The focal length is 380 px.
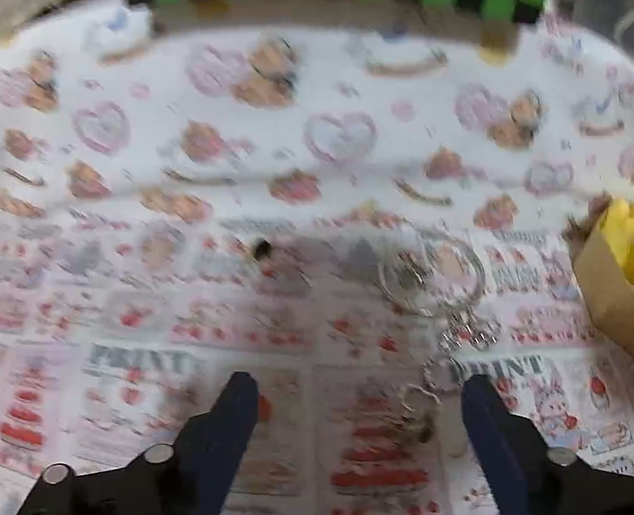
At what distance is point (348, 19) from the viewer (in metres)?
0.145

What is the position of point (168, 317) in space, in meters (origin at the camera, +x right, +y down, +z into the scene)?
(-0.075, 0.029, 0.180)

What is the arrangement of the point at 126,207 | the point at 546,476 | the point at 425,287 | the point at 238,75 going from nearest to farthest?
the point at 546,476 → the point at 238,75 → the point at 425,287 → the point at 126,207

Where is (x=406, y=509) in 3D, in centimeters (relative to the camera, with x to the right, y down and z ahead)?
(3.3, 9.9, 12.3)

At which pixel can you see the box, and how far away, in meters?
(621, 300), 0.166 meters

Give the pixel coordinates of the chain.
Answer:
[442, 374]

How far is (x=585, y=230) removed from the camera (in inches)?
9.26

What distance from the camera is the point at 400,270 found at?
211 millimetres

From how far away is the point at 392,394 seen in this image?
15.9cm

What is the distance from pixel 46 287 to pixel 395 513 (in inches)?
8.95

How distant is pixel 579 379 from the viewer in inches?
6.26

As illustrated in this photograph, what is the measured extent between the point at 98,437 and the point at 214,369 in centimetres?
6.4

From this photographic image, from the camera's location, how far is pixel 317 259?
213mm

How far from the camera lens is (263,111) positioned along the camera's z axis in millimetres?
178

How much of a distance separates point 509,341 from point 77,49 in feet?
0.895

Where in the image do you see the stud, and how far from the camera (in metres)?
[260,251], 0.214 metres

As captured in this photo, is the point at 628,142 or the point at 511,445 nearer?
the point at 511,445

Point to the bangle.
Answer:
(430, 273)

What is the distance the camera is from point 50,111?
166 mm

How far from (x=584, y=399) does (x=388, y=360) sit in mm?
108

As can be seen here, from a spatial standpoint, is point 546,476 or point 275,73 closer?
point 546,476
